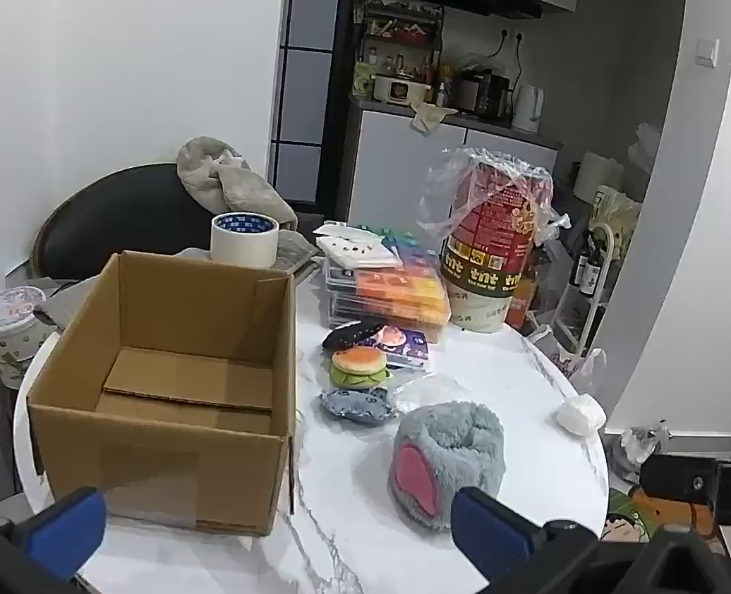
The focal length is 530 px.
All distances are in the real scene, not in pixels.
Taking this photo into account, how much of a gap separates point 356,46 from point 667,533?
8.914 feet

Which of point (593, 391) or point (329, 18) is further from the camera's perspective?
point (329, 18)

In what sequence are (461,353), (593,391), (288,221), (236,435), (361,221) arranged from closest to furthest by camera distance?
(236,435) → (461,353) → (288,221) → (593,391) → (361,221)

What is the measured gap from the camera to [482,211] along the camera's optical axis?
561mm

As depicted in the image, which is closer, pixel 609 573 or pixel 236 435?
pixel 609 573

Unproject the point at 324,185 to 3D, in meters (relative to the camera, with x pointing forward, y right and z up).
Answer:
(2.878, -0.213, 0.625)

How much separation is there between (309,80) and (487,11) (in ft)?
3.36

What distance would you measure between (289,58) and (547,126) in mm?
1440

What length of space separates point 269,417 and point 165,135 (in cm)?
82.4

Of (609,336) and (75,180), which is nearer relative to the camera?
(75,180)

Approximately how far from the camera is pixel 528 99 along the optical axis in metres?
2.44

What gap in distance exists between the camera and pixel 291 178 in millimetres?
2871

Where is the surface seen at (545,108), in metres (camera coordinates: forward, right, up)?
(2.699, 1.028, 1.064)

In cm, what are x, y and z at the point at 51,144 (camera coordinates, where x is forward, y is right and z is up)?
(94.0, -64.7, 35.0)

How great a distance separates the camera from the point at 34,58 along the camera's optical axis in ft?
2.61

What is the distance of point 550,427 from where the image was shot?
48.9 cm

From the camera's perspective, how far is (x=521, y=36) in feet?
8.36

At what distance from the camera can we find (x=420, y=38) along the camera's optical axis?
245.3cm

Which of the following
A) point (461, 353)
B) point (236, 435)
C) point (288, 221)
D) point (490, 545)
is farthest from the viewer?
point (288, 221)

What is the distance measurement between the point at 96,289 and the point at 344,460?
23.4 cm

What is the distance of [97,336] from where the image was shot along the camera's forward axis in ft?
1.22

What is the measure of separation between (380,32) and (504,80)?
0.66 metres

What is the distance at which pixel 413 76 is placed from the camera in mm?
2481
